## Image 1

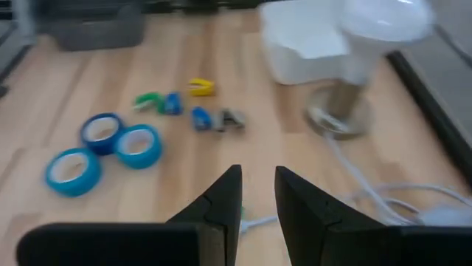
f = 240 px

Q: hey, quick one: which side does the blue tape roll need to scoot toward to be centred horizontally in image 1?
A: Right
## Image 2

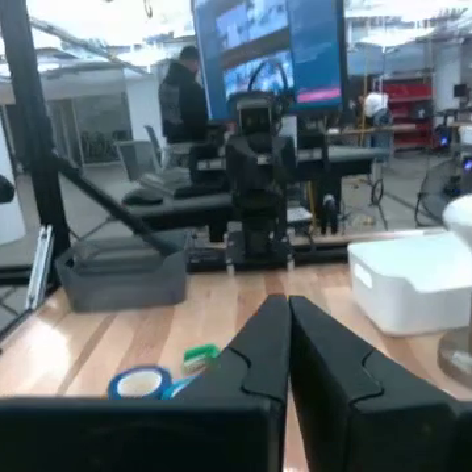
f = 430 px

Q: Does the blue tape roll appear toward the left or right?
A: Left
